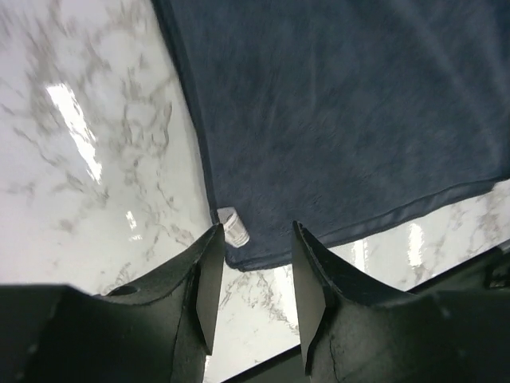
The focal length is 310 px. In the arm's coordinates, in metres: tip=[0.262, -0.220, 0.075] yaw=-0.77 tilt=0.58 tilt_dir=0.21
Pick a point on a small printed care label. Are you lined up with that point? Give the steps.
Small printed care label: at (236, 234)
Going straight down, the gripper lands at: (222, 184)
Error right in the image ≈ 0.006 m
Error up in the image ≈ -0.035 m
Image right, in the arm's axes = (cos(yaw), sin(yaw)) = (cos(-0.77), sin(-0.77)) = (0.718, -0.696)
Image up, in the arm's axes = (-sin(yaw), cos(yaw)) = (0.696, 0.718)
Move = error right × image right + error up × image up = 0.006 × (0.718, -0.696) + (-0.035) × (0.696, 0.718) = (-0.020, -0.029) m
Target = tip + move = (0.262, -0.220) + (-0.020, -0.029) = (0.242, -0.249) m
Length of the move = √((-0.020)² + (-0.029)²) = 0.035 m
Lined up (within 0.02 m)? 0.035 ≥ 0.02, so no
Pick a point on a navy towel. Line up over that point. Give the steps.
Navy towel: at (349, 117)
Going straight down, the gripper lands at: (222, 184)
Error right in the image ≈ 0.092 m
Error up in the image ≈ 0.037 m
Image right, in the arm's axes = (cos(yaw), sin(yaw)) = (cos(-0.77), sin(-0.77)) = (0.718, -0.696)
Image up, in the arm's axes = (-sin(yaw), cos(yaw)) = (0.696, 0.718)
Move = error right × image right + error up × image up = 0.092 × (0.718, -0.696) + 0.037 × (0.696, 0.718) = (0.092, -0.037) m
Target = tip + move = (0.262, -0.220) + (0.092, -0.037) = (0.354, -0.257) m
Length of the move = √(0.092² + (-0.037)²) = 0.099 m
Lined up before moving (within 0.02 m)? 0.099 ≥ 0.02, so no
